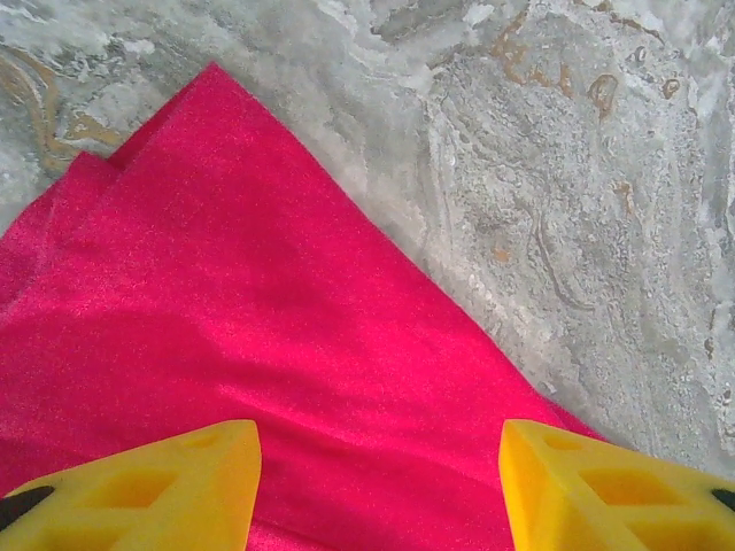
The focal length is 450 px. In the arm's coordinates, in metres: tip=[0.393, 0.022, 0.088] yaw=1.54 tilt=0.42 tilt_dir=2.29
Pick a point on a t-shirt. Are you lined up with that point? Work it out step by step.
T-shirt: at (230, 344)
Going straight down, the gripper lands at: (319, 349)
Gap right in the picture: about -0.029 m
Gap up in the picture: about 0.004 m
Picture right, in the arm's axes = (cos(yaw), sin(yaw)) = (cos(1.54), sin(1.54)) = (0.031, 1.000)
Picture up, in the arm's axes = (-sin(yaw), cos(yaw)) = (-1.000, 0.031)
Move = gap right * picture right + gap up * picture up = -0.029 * (0.031, 1.000) + 0.004 * (-1.000, 0.031) = (-0.005, -0.029) m
Goal = tip + move = (0.393, 0.022) + (-0.005, -0.029) = (0.388, -0.007) m
Length of the move = sqrt((-0.005)^2 + (-0.029)^2) = 0.029 m
Lined up (within 0.02 m)? 0.029 >= 0.02, so no
